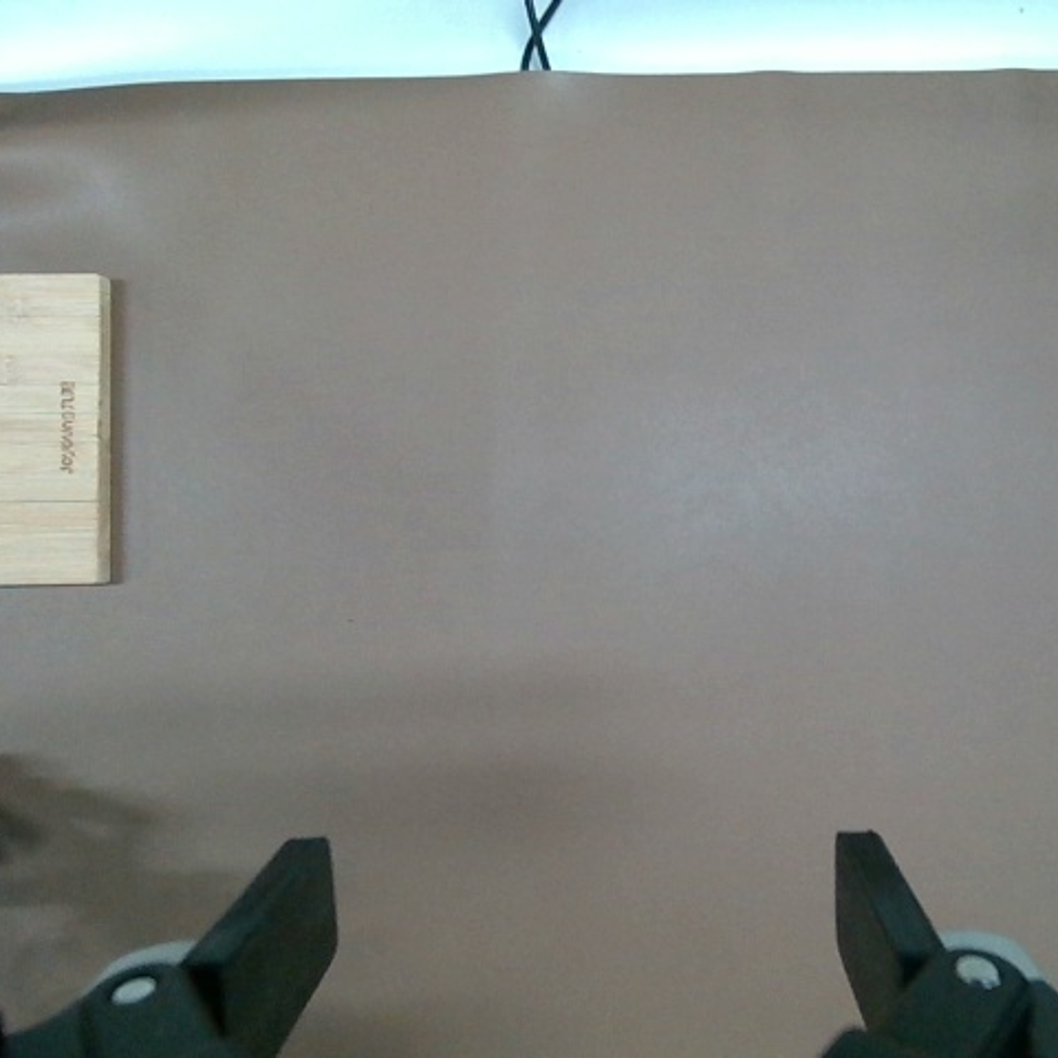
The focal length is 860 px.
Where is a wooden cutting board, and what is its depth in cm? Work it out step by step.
Location: (18, 340)
Opposite edges: (22, 276), (22, 583)
Span in the image = 583 - 276 = 307 px
Real span: about 23.4 cm
Distance from the camera = focal length * real span / span in the image = 860 * 23.4 / 307 = 65.6 cm
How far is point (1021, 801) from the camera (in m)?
0.666
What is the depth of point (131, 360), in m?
0.663
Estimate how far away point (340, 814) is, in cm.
65.7
